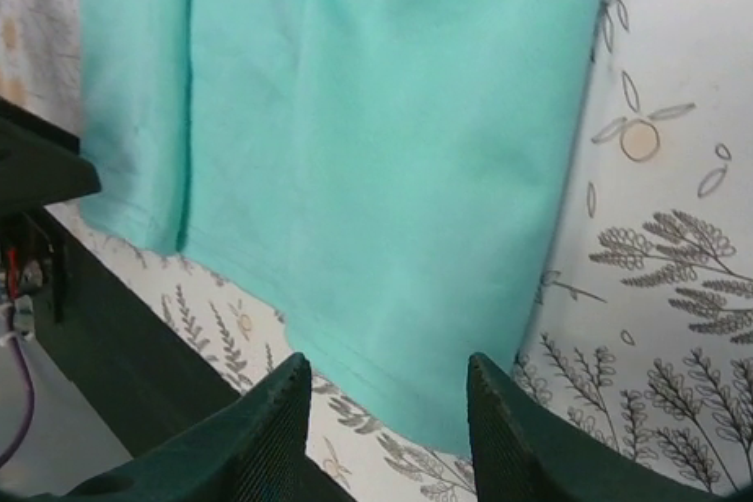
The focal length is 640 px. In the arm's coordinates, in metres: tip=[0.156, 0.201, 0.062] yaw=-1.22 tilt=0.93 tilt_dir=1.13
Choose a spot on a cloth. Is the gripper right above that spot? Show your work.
Cloth: pixel (383, 64)
Where the gripper would land: (484, 327)
Gap right in the image ≈ -0.047 m
Gap up in the image ≈ 0.070 m
Image right, in the arm's axes = (cos(yaw), sin(yaw)) = (cos(-1.22), sin(-1.22)) = (0.344, -0.939)
Image up, in the arm's axes = (-sin(yaw), cos(yaw)) = (0.939, 0.344)
Move = gap right · image right + gap up · image up = -0.047 · (0.344, -0.939) + 0.070 · (0.939, 0.344) = (0.050, 0.068) m
New position = tip + move = (0.156, 0.201) + (0.050, 0.068) = (0.206, 0.269) m
Distance to move = √(0.050² + 0.068²) = 0.084 m
Lined up (within 0.02 m)? 0.084 ≥ 0.02, so no
